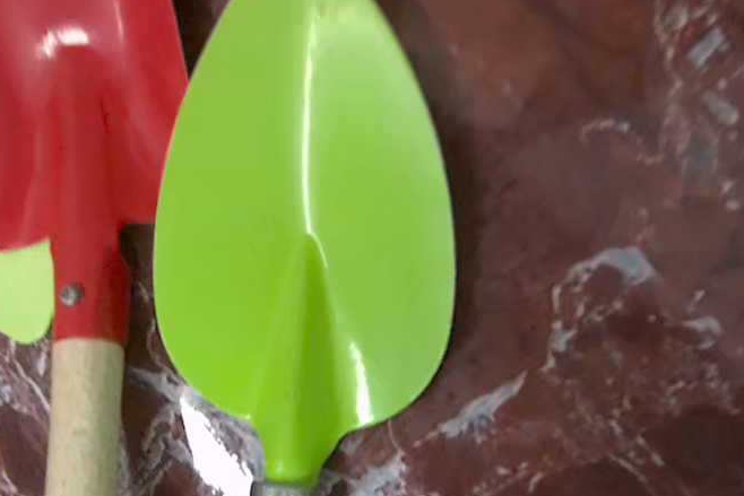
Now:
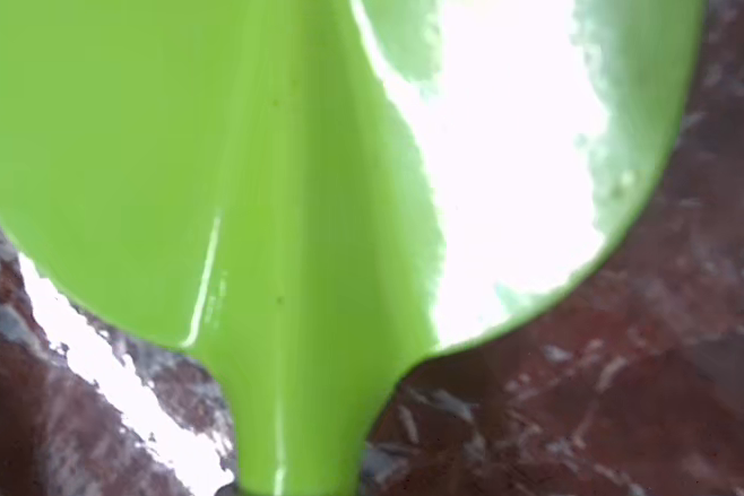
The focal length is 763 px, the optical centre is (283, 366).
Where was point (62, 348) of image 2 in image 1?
[210, 466]
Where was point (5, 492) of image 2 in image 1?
out of view
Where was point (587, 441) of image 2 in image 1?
out of view
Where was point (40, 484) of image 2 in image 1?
out of view
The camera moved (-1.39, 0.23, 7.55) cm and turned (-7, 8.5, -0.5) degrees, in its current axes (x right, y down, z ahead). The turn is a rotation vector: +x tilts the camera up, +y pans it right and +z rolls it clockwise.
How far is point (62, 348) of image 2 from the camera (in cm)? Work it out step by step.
Same point in image 1: (210, 466)
Lens distortion: small
Without the rotation = (210, 466) rotated by (7, -8.5, 0.5) degrees = (94, 372)
Disparity in x = 94 - 62 = 32 px
Pixels from centre = 94 - 283 = -189 px
Depth = (focal length * move right - pixels from centre * move ahead) / disparity = (763 * (-1.39) - (-189) * 7.55) / 32 = (-1060.57 - (-1426.95)) / 32 = 366.38 / 32 = 11.4 cm
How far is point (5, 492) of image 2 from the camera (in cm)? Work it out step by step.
Same point in image 1: out of view, so can't triangulate
Estimated depth ~ 12.1 cm
